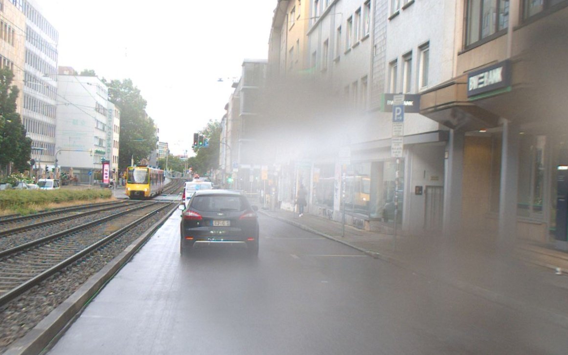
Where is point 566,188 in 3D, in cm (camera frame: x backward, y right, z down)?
(-1629, 565, 21)

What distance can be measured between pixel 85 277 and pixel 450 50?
12.4 meters

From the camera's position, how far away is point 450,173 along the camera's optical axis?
21130 millimetres

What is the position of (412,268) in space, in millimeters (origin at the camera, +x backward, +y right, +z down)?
(-16065, 2574, 1744)

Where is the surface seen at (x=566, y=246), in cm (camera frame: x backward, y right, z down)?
(-1619, 563, 132)

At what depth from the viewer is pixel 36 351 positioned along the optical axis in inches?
268

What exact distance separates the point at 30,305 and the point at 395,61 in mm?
18875

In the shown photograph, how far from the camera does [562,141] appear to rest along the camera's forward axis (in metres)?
17.5

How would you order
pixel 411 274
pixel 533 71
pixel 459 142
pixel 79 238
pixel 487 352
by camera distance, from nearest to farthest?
pixel 487 352 < pixel 533 71 < pixel 411 274 < pixel 459 142 < pixel 79 238

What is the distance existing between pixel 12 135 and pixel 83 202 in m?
15.2

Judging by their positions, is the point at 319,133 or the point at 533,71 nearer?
the point at 533,71

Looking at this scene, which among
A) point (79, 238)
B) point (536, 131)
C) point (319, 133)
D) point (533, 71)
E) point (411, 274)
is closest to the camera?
point (533, 71)

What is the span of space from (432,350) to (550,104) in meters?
8.14

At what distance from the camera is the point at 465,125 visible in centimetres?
2100

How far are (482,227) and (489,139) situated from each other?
2185 millimetres

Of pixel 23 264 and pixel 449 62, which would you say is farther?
pixel 449 62

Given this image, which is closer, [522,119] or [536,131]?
[522,119]

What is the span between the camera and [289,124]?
58.1 meters

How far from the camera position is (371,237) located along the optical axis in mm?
24862

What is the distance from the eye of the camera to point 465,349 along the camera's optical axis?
303 inches

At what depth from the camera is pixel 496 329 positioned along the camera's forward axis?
8999mm

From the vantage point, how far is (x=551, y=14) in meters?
15.6

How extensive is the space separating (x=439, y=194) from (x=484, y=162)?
12.7ft
